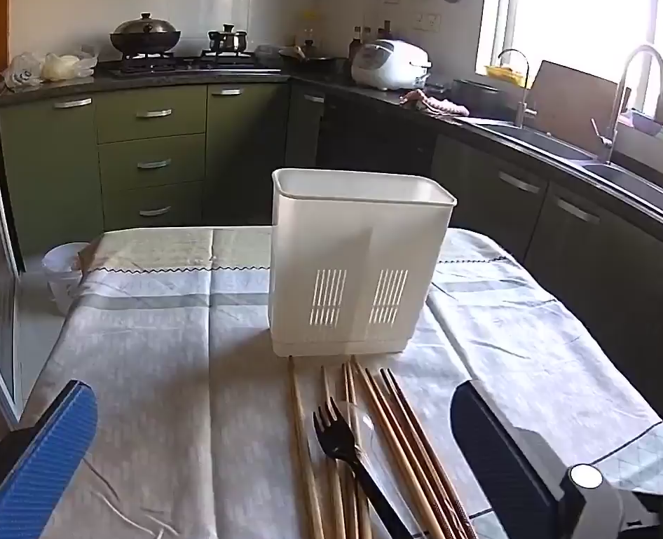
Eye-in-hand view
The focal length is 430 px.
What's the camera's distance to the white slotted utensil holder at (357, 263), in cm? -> 34.2 cm.
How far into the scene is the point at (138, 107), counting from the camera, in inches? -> 59.0 in.
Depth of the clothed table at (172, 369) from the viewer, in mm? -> 348 mm.
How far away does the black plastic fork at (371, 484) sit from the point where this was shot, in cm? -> 27.0 cm.
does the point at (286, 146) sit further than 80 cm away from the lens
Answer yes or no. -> Yes.
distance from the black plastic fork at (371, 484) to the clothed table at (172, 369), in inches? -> 7.6 in.
